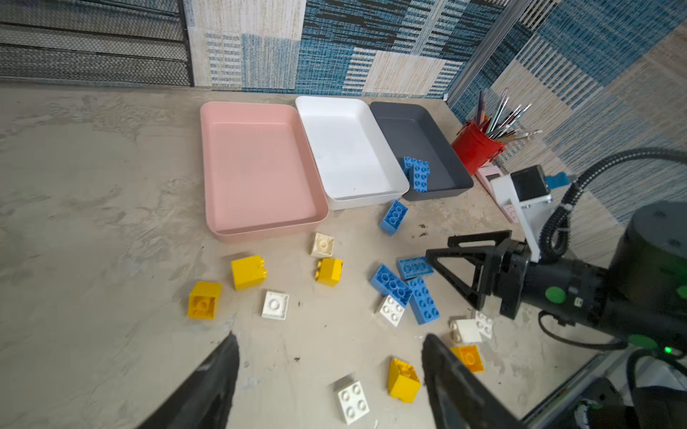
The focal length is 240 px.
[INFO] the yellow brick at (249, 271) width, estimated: 4 cm
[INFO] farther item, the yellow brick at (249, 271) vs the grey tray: the grey tray
